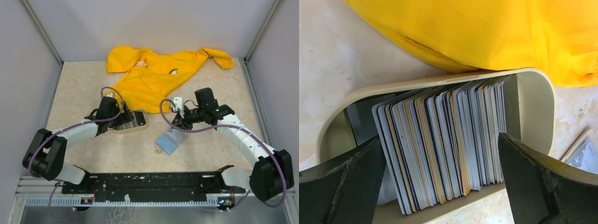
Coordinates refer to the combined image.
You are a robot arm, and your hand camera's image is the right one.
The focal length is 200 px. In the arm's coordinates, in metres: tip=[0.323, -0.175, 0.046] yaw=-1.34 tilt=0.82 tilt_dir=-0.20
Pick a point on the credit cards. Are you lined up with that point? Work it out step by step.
Credit cards: at (442, 144)
Going straight down, the gripper lands at: (442, 138)
Error right in the image ~ -0.001 m
Error up in the image ~ -0.005 m
Image right, in the arm's axes = (cos(yaw), sin(yaw)) = (cos(-1.34), sin(-1.34)) = (0.229, -0.973)
Image up, in the arm's axes = (-sin(yaw), cos(yaw)) = (0.973, 0.229)
Move = error right * image right + error up * image up = -0.001 * (0.229, -0.973) + (-0.005) * (0.973, 0.229) = (-0.005, 0.000) m
Goal = tip + move = (0.323, -0.175) + (-0.005, 0.000) = (0.318, -0.175) m
Distance to move = sqrt((-0.005)**2 + 0.000**2) = 0.005 m
Lined up (within 0.02 m)? 0.005 < 0.02, so yes
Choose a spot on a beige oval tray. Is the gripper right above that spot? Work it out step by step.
Beige oval tray: at (535, 107)
Going straight down, the gripper lands at: (442, 138)
Error right in the image ~ 0.102 m
Error up in the image ~ 0.017 m
Image right, in the arm's axes = (cos(yaw), sin(yaw)) = (cos(-1.34), sin(-1.34)) = (0.229, -0.973)
Image up, in the arm's axes = (-sin(yaw), cos(yaw)) = (0.973, 0.229)
Move = error right * image right + error up * image up = 0.102 * (0.229, -0.973) + 0.017 * (0.973, 0.229) = (0.040, -0.095) m
Goal = tip + move = (0.323, -0.175) + (0.040, -0.095) = (0.363, -0.270) m
Distance to move = sqrt(0.040**2 + (-0.095)**2) = 0.103 m
Lined up (within 0.02 m)? 0.103 >= 0.02, so no
